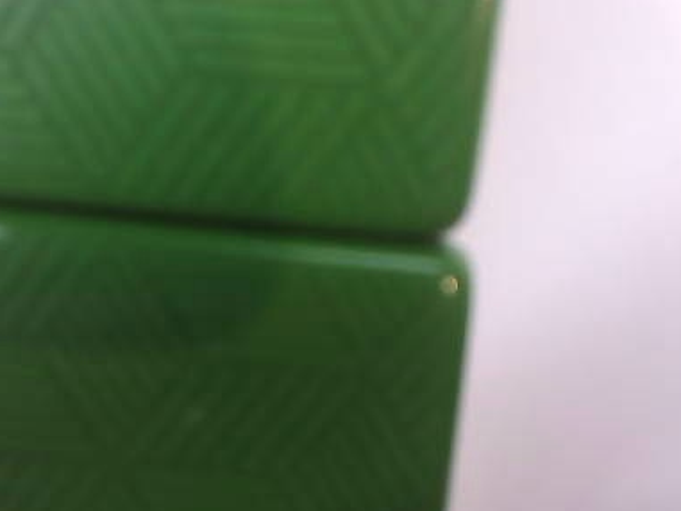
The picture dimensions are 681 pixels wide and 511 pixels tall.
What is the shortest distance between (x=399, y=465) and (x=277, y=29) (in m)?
0.027

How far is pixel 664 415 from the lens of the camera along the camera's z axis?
0.096 metres

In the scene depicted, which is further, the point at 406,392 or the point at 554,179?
the point at 554,179

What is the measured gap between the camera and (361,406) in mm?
49

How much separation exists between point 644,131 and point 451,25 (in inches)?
2.10

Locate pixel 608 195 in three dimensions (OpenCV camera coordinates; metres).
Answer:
(0.030, -0.007, 0.091)

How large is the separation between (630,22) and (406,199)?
0.053 metres

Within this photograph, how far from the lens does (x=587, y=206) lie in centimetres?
9.1

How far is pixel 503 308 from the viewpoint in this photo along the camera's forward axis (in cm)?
9.4

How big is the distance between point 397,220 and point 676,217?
56 mm

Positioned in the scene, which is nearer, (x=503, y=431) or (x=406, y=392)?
(x=406, y=392)

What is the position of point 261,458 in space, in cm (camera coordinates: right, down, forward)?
(-0.5, 1.3, 5.0)

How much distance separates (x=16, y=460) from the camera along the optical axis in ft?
0.167

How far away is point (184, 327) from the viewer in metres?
0.048

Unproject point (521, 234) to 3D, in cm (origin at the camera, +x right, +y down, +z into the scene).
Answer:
(2.0, -0.2, 9.2)

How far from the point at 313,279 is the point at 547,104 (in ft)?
0.169

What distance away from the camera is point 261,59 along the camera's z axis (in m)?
0.044

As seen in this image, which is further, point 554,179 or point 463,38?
point 554,179

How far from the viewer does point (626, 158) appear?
90 mm

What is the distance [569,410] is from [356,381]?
5.5cm

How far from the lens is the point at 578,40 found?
88 mm
